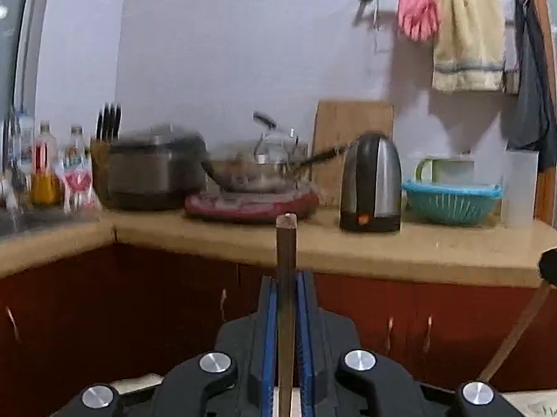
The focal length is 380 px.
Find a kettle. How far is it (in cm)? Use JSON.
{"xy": [371, 173], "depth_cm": 81.9}
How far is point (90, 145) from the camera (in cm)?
117.0
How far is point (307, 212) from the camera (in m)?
1.035
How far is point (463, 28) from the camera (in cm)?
97.9
